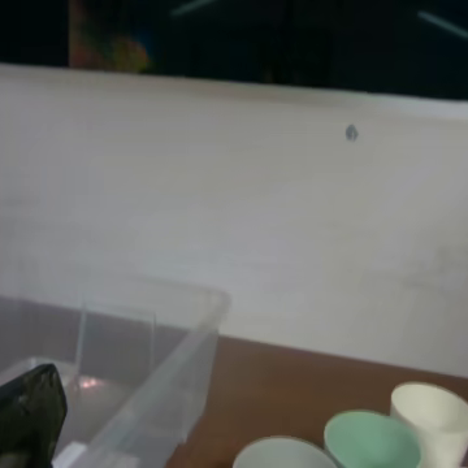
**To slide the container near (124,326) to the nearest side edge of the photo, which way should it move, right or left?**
left

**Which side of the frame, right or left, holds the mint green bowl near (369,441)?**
right

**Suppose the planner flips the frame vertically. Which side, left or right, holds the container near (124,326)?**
left

